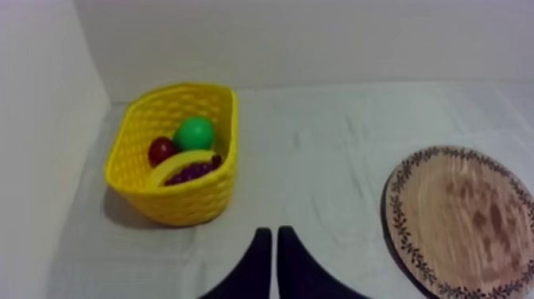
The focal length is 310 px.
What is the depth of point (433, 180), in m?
0.44
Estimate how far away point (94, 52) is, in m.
0.56
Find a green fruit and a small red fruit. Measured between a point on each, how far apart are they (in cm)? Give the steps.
Green fruit: pixel (193, 137), depth ≈ 47.1 cm
Small red fruit: pixel (162, 149), depth ≈ 46.7 cm
Gap in the image plane ≈ 5.4 cm
Depth gap = 47.1 - 46.7 = 0.4 cm
Straight-line distance = √(gap in the image plane² + depth gap²) = √(5.4² + 0.4²) = 5.4 cm
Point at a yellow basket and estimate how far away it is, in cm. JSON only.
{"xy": [186, 203], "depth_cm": 36.0}
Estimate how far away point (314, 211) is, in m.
0.43
